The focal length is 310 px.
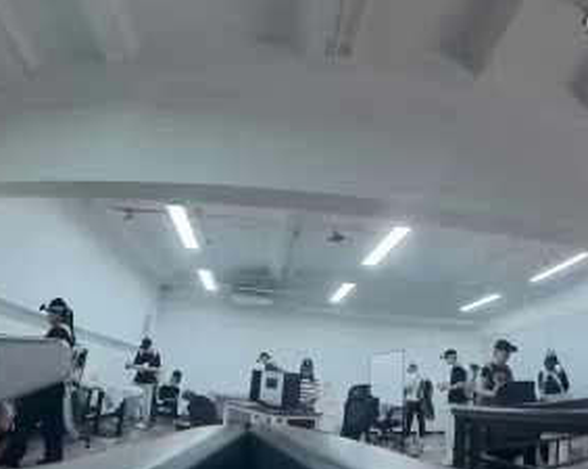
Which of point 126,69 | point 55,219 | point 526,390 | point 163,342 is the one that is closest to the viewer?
point 526,390

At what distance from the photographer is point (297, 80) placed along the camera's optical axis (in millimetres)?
2195

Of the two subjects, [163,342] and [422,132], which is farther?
[163,342]

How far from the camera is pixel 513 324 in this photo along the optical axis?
5.700 metres

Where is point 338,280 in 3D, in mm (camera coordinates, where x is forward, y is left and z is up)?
(5840, -848, -847)

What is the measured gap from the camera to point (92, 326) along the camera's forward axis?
400.3 centimetres

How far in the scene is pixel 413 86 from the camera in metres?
2.314

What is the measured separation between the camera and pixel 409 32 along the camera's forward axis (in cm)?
234.5

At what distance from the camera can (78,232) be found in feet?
12.035

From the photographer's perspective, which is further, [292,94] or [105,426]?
[105,426]

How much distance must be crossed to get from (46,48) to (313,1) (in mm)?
2215

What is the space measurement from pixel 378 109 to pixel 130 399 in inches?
177.00

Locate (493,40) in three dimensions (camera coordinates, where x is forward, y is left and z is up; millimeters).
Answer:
(2153, -1601, 1545)

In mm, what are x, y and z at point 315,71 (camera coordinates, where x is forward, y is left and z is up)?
(2251, -182, 1211)

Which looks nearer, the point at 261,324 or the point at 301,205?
the point at 301,205

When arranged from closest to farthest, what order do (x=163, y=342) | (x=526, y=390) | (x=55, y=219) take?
(x=526, y=390), (x=55, y=219), (x=163, y=342)

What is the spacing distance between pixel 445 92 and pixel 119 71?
253.4 centimetres

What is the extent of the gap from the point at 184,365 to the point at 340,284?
3266mm

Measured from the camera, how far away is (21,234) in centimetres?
263.3

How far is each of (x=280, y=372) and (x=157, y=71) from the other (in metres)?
3.450

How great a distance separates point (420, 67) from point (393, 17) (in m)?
0.450

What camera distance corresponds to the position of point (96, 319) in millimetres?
4126

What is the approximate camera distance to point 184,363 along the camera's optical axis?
17.054 feet
